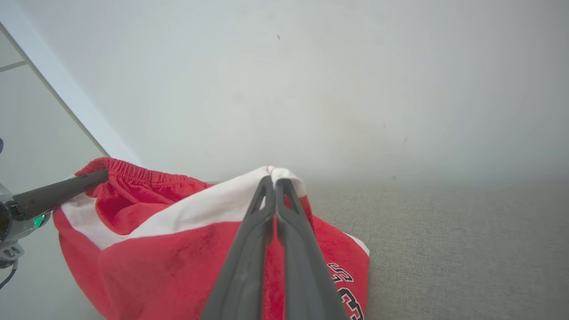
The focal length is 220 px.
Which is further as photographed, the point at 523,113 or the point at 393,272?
the point at 523,113

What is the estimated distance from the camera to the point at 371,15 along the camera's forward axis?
32.5 cm

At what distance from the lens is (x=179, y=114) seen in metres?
0.685

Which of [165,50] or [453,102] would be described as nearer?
[453,102]

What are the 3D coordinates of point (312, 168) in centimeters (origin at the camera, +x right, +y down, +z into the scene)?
(7.2, -2.1, 55.1)

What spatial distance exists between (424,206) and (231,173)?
0.577 meters

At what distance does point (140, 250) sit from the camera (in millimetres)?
161

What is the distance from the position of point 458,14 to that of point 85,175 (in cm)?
49.6

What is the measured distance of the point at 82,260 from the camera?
185mm

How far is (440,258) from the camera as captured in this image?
206 mm

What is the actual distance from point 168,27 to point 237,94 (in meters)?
0.229

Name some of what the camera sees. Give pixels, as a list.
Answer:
- garment (177, 249)

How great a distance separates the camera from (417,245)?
0.228 m

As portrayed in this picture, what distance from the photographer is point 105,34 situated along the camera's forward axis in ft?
2.041

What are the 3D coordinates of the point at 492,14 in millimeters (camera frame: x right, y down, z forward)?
(268, -208, 260)

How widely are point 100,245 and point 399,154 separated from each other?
1.539ft

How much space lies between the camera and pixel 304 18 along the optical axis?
14.61 inches
